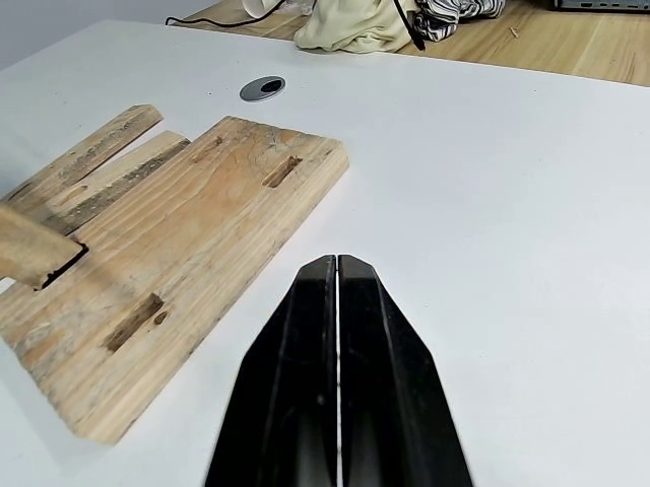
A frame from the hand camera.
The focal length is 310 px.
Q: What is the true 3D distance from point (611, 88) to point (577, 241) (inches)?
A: It comes to 7.8 in.
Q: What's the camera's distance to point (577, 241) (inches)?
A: Somewhere near 7.5 in.
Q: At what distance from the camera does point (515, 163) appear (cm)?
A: Maybe 23.9 cm.
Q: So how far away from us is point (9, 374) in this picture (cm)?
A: Roughly 19.8 cm.
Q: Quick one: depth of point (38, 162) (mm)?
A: 369 mm or so.
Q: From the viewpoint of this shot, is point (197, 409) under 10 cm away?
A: No.
